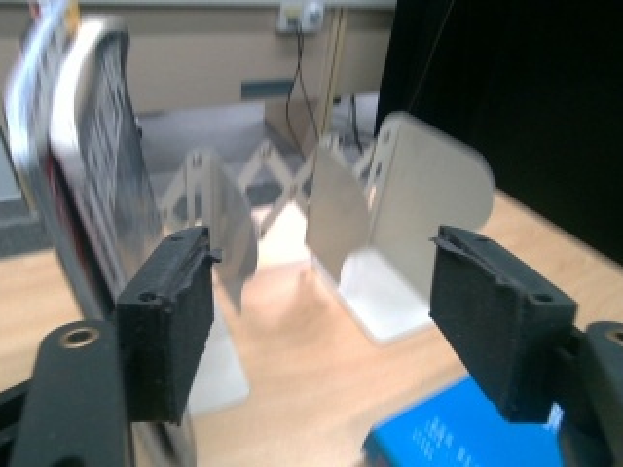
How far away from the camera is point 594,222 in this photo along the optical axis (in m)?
1.28

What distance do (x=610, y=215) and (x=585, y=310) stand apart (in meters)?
0.91

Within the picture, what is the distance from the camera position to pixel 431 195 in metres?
0.43

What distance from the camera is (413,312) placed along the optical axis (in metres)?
0.46

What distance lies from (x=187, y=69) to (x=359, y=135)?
1.01 meters

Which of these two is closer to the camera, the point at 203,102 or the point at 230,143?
the point at 203,102

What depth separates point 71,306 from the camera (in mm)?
399

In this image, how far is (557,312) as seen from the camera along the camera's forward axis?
0.225ft

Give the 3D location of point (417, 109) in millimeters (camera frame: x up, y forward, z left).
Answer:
(462, 1608, -392)

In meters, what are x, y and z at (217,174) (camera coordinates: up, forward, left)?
(0.051, 0.362, 0.082)

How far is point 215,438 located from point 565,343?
31.1cm

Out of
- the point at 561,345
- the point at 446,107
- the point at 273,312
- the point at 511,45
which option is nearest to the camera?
the point at 561,345

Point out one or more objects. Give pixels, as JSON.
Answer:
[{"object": "standing book", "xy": [84, 166]}]

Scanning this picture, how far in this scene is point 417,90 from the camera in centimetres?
155.2

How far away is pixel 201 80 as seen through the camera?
1.49 metres

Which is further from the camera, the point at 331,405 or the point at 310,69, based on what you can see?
the point at 310,69

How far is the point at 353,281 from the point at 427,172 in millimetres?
144

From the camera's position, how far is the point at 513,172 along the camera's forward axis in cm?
150.8
